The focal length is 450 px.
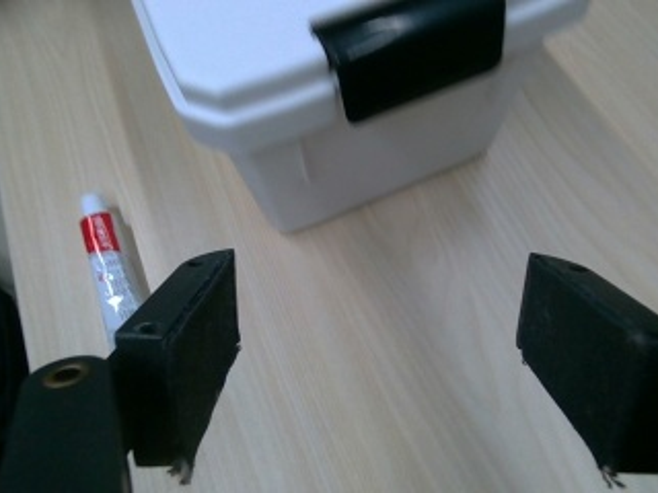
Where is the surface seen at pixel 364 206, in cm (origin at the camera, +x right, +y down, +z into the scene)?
(2.3, -2.6, 29.0)

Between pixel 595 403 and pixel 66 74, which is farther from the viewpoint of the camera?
pixel 66 74

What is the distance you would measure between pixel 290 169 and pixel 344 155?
28 mm

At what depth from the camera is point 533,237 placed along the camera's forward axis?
27.5 cm

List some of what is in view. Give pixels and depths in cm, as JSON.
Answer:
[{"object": "tube", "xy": [110, 263], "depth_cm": 26.7}]

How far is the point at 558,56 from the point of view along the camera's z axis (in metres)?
0.32

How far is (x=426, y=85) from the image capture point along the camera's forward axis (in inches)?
6.57

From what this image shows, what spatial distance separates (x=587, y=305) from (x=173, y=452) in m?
0.07

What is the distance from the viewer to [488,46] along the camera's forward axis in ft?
0.54

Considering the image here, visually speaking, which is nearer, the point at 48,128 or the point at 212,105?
the point at 212,105

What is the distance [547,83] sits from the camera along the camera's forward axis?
31.5 cm

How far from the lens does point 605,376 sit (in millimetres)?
72

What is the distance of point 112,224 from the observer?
0.922 ft

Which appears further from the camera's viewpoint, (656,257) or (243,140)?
(656,257)

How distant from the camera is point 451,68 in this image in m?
0.17

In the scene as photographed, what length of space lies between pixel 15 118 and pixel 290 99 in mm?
285

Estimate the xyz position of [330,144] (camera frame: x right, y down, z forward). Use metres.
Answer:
(0.001, -0.047, 0.206)

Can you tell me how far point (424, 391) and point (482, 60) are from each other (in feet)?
0.56
